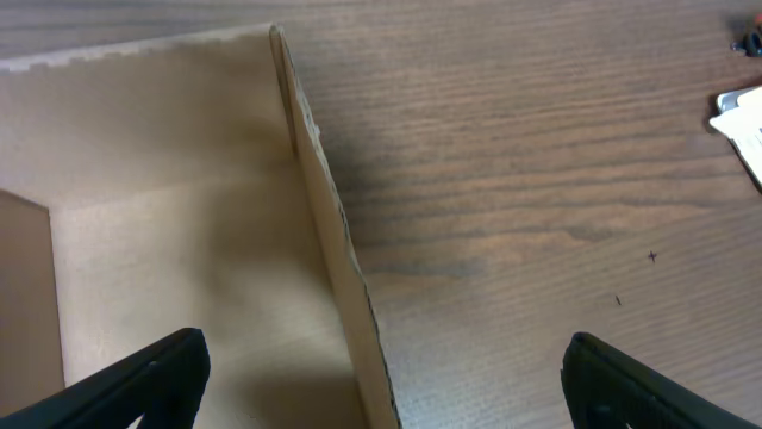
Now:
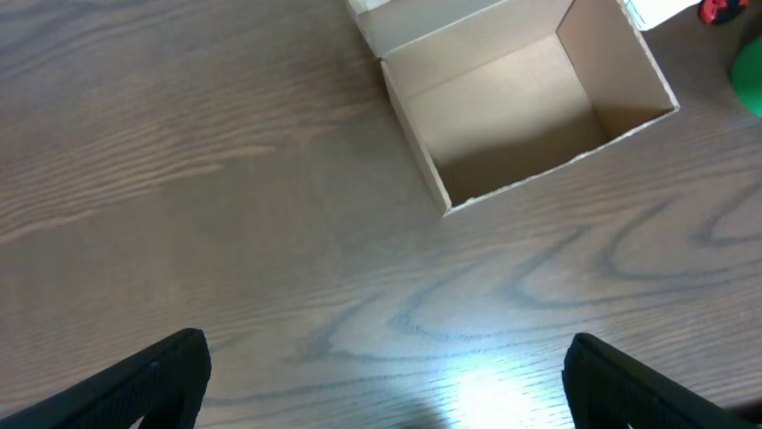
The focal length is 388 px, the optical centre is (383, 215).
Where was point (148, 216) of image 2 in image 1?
out of view
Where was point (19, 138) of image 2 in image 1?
out of view
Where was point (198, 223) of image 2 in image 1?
out of view
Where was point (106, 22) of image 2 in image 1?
out of view
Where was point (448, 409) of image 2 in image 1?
out of view
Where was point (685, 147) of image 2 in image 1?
out of view
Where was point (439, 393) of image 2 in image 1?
out of view
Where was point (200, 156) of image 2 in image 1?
out of view
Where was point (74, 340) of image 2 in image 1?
out of view
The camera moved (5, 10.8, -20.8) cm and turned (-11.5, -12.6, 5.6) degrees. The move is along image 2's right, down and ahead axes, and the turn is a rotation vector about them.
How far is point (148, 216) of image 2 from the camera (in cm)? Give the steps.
Match in image 1: out of view, so can't triangulate
Estimated depth ≈ 43.1 cm
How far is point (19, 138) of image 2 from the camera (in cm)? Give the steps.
Match in image 1: out of view, so can't triangulate
Estimated depth ≈ 45.6 cm
